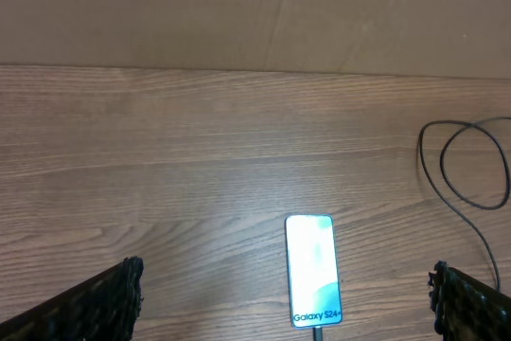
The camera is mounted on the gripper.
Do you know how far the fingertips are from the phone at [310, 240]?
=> about 38.3 cm
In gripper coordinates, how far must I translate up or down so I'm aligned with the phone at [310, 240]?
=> 22.9 cm down
